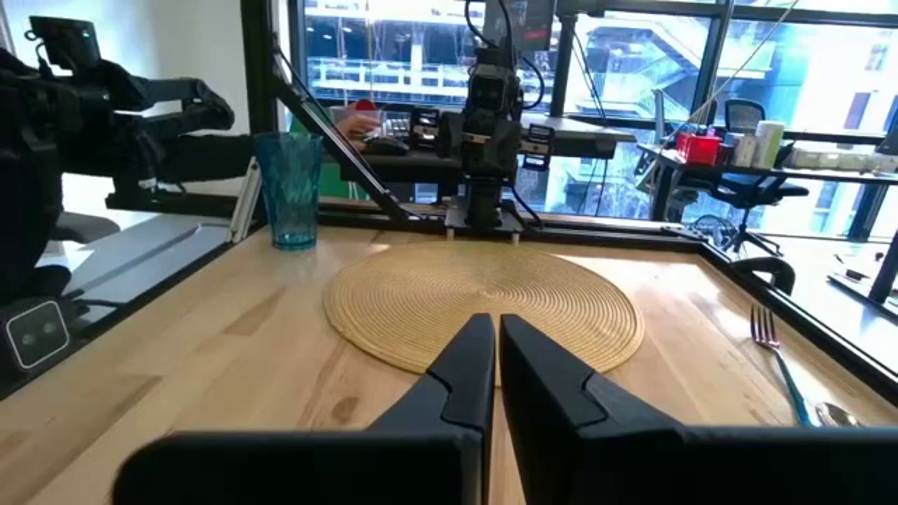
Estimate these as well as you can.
gripper line to the metal spoon at (834, 415), vertical (wrist cam) (m; positive means down): 0.205
side offset the metal spoon at (834, 415) (m; positive means right): 0.307
gripper tip distance to the round woven placemat at (403, 299) (m): 0.421
